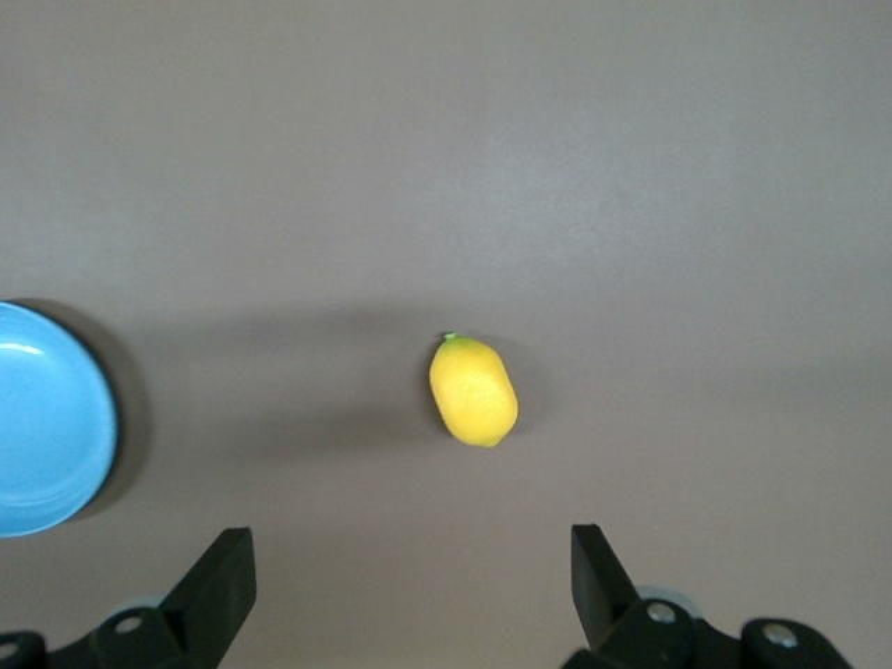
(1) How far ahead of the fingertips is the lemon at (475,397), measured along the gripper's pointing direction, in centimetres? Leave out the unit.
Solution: 23.1
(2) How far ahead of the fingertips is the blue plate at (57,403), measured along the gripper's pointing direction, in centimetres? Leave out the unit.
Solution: 28.8
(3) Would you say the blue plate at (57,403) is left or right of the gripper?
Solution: left
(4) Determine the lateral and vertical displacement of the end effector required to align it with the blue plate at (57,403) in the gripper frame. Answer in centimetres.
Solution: 31.6 left / 3.0 down
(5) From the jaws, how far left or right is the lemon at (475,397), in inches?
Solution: 1.3 right
